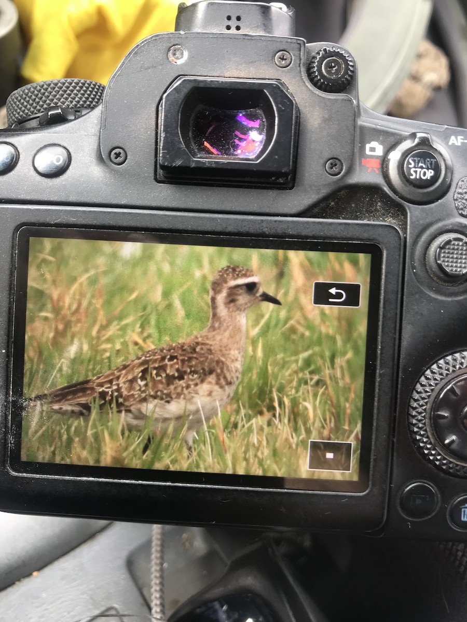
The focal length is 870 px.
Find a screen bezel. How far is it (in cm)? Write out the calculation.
Position in the image: (189, 475)
Edge pixels: (15, 351), (373, 376)
Size in pixels = sqrt((373 - 15)**2 + (376 - 351)**2) = 359 px
Real size ~ 6.8 cm
Distance from the camera = focal length * real size / size in pixels = 870 * 6.8 / 359 = 16.5 cm
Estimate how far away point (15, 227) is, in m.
0.164
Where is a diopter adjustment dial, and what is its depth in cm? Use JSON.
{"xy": [331, 69], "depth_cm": 16.2}
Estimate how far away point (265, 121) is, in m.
0.163
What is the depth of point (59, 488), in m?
0.167
